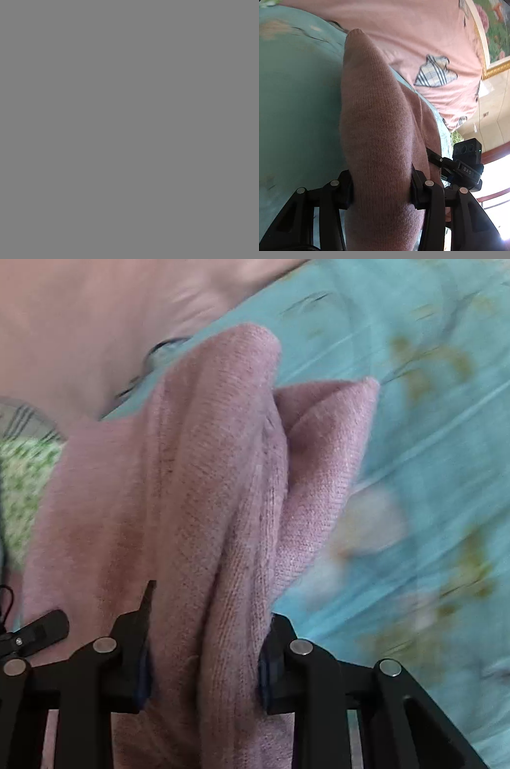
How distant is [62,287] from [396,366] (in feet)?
0.975

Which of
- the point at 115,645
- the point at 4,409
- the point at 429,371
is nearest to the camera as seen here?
the point at 115,645

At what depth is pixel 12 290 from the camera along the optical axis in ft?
0.565

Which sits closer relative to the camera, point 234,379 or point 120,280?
point 234,379

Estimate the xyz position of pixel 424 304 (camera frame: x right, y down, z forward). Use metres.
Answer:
(0.101, -0.113, 0.121)

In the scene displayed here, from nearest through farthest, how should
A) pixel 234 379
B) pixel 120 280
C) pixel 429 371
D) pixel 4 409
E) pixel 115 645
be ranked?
pixel 115 645 < pixel 234 379 < pixel 429 371 < pixel 120 280 < pixel 4 409

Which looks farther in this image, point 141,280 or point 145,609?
point 141,280

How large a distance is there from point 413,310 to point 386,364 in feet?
0.133

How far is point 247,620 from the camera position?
0.079 m

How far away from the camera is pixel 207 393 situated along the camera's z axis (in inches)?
3.74

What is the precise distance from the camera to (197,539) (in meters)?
0.082

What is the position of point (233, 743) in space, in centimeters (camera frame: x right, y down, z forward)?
(-0.3, 6.5, 6.9)

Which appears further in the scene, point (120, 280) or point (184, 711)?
point (120, 280)

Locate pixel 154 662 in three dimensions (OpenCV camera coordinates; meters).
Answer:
(-0.027, 0.042, 0.076)

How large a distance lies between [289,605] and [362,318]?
0.575 feet

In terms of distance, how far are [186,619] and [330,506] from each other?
0.065m

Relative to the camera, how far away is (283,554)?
0.103m

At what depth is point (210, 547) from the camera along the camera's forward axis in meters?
0.081

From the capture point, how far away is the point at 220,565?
8.1cm

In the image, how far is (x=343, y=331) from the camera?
159 millimetres

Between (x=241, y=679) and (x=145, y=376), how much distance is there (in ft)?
1.209

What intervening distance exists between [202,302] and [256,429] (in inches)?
9.46

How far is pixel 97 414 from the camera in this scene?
0.408 metres
